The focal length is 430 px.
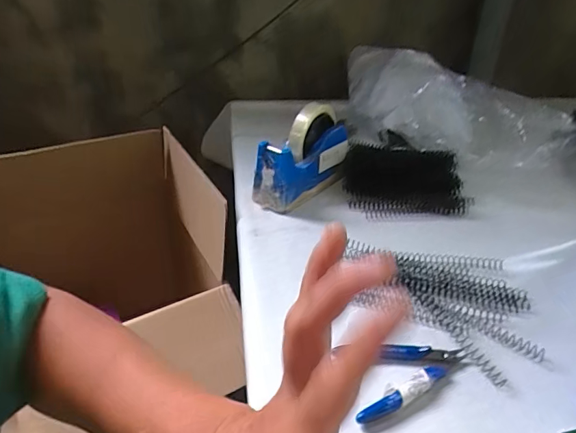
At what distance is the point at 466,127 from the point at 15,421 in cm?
124.3

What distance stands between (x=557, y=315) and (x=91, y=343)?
438 mm

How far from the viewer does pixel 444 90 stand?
0.631m

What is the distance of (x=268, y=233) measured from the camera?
54.6 centimetres

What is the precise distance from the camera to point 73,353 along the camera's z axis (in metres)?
0.270

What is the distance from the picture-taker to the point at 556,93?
1079 mm

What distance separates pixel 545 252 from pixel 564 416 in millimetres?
242

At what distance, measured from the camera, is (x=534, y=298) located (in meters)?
0.458

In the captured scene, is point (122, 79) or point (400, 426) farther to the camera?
point (122, 79)

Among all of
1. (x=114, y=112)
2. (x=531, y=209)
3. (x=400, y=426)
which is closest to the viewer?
(x=400, y=426)

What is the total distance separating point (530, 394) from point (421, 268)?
0.535 ft

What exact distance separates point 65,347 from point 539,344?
40.2 centimetres

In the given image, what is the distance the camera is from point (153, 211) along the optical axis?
0.796 m

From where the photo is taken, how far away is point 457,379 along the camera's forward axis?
14.75 inches

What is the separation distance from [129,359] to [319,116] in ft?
1.347

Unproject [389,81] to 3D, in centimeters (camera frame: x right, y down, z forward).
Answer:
(16.3, -21.5, 68.9)

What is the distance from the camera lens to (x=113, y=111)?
105.8cm

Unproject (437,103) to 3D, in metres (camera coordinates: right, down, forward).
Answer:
(0.223, -0.169, 0.642)

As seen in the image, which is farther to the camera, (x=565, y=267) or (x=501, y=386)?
(x=565, y=267)

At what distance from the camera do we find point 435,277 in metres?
0.477

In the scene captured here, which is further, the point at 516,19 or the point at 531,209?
the point at 516,19

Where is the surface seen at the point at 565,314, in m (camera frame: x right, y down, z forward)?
(0.289, 0.102, 0.448)

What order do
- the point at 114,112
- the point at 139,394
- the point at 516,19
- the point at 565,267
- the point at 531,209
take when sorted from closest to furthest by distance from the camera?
the point at 139,394 < the point at 565,267 < the point at 531,209 < the point at 516,19 < the point at 114,112
